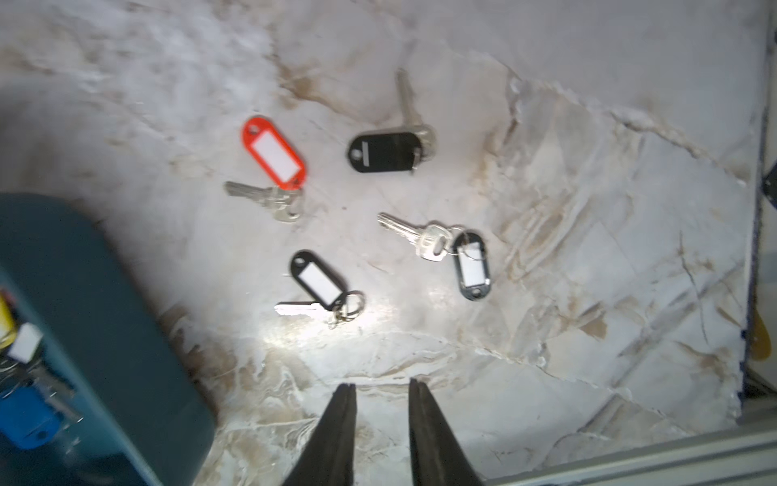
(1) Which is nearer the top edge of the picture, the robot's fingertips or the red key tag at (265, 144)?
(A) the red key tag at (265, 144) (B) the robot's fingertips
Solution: A
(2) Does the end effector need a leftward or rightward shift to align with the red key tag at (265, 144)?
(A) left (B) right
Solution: A
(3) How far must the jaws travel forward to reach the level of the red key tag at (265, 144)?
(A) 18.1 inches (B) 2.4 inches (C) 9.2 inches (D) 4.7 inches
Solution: D
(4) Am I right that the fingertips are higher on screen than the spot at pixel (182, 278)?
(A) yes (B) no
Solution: B
